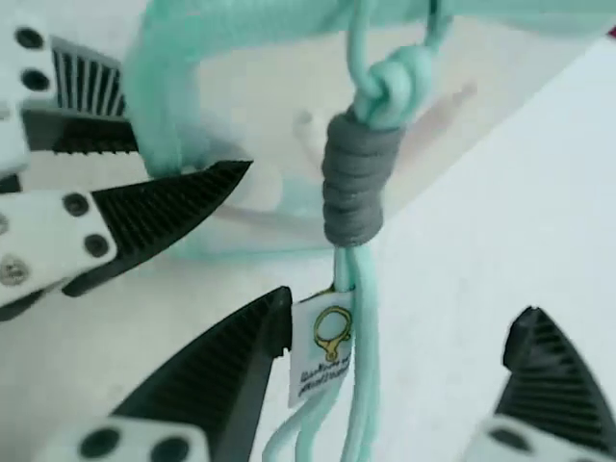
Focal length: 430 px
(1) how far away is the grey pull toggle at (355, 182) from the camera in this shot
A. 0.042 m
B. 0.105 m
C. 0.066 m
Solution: B
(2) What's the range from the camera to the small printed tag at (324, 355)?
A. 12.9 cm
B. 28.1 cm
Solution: A
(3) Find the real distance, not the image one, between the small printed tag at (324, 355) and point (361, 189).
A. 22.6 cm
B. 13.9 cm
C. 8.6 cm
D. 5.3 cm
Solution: D
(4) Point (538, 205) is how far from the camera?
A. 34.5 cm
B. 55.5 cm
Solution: A
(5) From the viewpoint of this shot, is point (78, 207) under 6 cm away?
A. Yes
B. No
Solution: B
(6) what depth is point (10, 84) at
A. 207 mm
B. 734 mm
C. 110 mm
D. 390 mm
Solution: C
